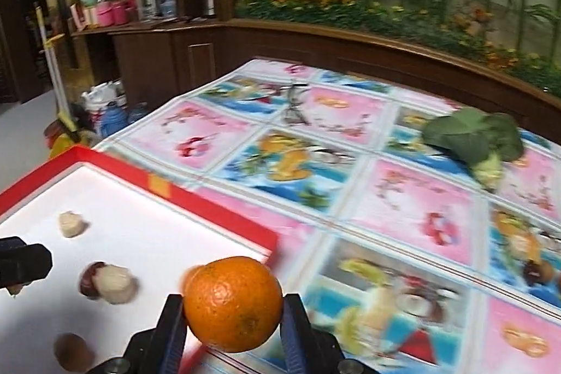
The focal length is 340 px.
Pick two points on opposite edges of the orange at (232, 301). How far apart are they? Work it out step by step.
Physical size ≈ 3.2 cm
Edges: (222, 259), (245, 351)
Size in the image = √((245 - 222)² + (351 - 259)²) = 95 px
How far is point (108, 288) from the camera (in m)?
0.21
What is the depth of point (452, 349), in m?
0.18
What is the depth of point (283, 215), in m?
0.28
